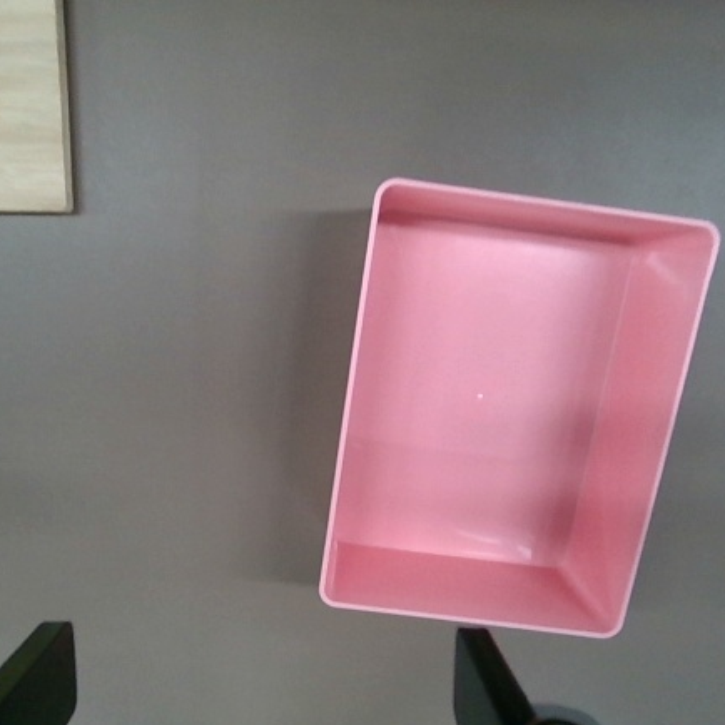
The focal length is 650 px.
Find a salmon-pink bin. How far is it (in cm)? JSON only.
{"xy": [527, 333], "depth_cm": 55.3}
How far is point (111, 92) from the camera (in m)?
0.519
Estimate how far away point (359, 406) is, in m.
0.567
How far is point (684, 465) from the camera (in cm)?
57.7
